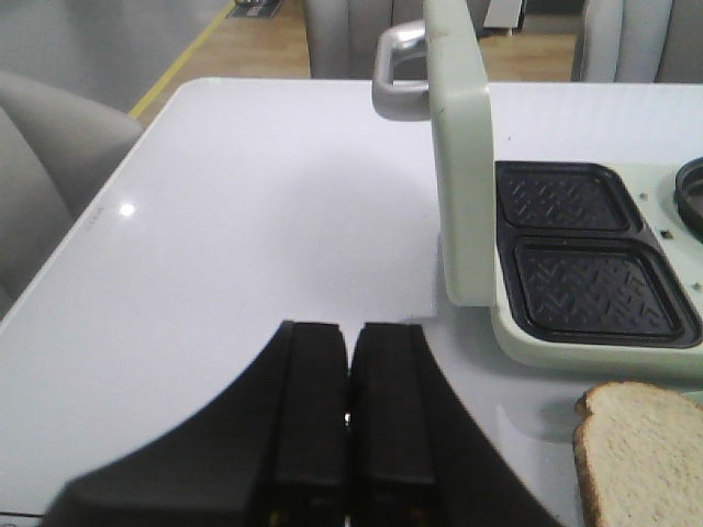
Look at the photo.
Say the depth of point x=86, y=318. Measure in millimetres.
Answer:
In this image, the depth of point x=86, y=318 is roughly 491mm.
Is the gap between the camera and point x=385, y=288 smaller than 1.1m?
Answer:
yes
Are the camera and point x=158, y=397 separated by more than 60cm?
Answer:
no
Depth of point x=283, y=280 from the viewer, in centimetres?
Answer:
Point x=283, y=280 has a depth from the camera of 52.7cm.
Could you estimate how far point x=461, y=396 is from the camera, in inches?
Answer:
The z-distance from the camera to point x=461, y=396 is 16.6in.
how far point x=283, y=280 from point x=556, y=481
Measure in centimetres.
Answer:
Point x=283, y=280 and point x=556, y=481 sit about 28.7cm from each other.
